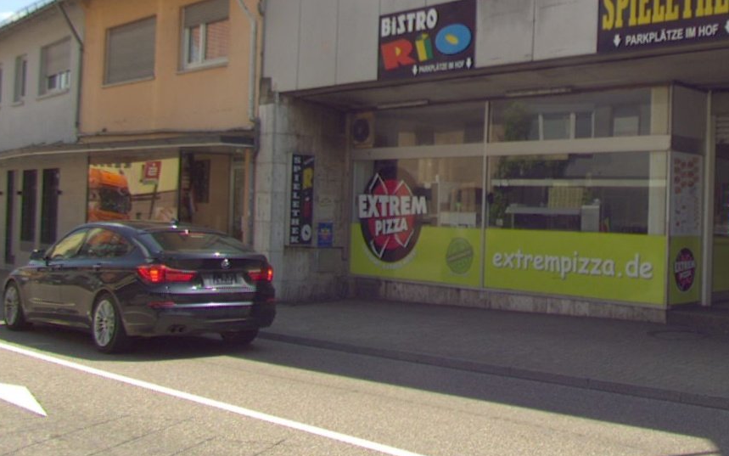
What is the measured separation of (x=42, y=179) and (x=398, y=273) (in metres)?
12.8

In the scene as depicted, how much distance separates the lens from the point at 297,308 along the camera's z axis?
993 centimetres

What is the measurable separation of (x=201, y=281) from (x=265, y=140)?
610 centimetres

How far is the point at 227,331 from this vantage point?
9.52 meters

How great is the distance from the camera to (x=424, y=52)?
12378 mm

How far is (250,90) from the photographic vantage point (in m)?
15.6

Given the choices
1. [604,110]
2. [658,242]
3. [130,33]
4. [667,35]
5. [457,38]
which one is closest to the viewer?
[667,35]

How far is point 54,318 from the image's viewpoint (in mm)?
11676

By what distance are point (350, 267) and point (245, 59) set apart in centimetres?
417

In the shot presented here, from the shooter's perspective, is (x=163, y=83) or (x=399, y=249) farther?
(x=163, y=83)

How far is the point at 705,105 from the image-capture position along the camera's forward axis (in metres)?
11.3

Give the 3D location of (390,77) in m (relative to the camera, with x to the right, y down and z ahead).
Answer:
(0.42, -2.20, 12.79)

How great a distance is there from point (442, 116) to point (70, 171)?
10.6 m

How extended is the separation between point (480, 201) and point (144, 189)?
10409 millimetres

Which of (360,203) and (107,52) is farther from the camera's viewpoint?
(107,52)

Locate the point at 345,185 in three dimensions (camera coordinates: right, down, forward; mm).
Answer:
(-289, -763, 15928)

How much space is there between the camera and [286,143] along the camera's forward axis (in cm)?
1528

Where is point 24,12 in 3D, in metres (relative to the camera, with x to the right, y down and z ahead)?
(-9.22, -5.82, 25.06)

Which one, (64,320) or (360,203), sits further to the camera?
(360,203)

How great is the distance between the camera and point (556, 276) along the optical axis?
12169mm

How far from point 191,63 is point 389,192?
5622 mm

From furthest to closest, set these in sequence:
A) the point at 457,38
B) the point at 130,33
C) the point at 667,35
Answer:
the point at 130,33 → the point at 457,38 → the point at 667,35

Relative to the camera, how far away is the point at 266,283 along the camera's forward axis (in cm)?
981
